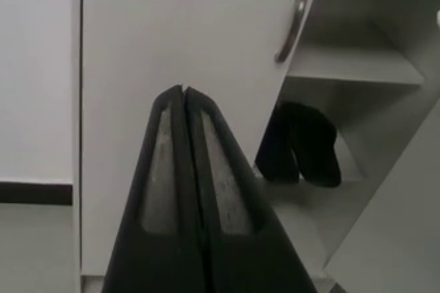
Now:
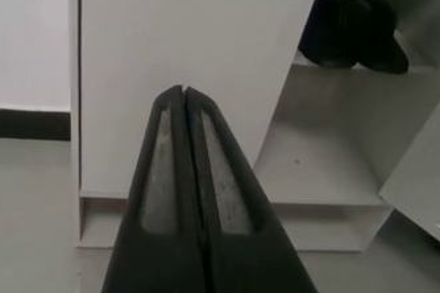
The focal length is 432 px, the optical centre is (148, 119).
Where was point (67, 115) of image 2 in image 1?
[69, 185]
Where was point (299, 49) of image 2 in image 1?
[256, 163]
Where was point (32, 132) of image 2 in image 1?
[39, 199]
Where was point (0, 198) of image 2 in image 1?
[14, 261]
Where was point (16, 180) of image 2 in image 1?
[26, 243]
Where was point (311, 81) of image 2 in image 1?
hidden
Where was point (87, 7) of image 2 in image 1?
[88, 167]
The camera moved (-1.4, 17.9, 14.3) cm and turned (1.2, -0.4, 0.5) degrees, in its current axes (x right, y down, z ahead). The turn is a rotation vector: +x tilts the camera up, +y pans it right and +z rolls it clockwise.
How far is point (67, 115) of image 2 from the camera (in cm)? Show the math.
Match in image 1: (69, 185)
Lens distortion: small
Without the rotation = (69, 185) rotated by (-1.2, 0.4, -0.5) degrees = (72, 195)
Parallax in y = 195 - 115 = 80 px
Pixels from centre = 195 - 119 = 76 px
Depth = (focal length * move down - pixels from centre * move ahead) / parallax = (432 * 17.9 - 76 * 14.3) / 80 = (7732.8 - 1086.8) / 80 = 6646 / 80 = 83.1 cm
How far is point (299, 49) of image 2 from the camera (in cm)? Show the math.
Match in image 1: (256, 163)
Lens distortion: small
Without the rotation = (256, 163) rotated by (-1.2, 0.4, -0.5) degrees = (260, 171)
Parallax in y = 171 - 49 = 122 px
Pixels from centre = 171 - 119 = 52 px
Depth = (focal length * move down - pixels from centre * move ahead) / parallax = (432 * 17.9 - 52 * 14.3) / 122 = (7732.8 - 743.6) / 122 = 6989.2 / 122 = 57.3 cm
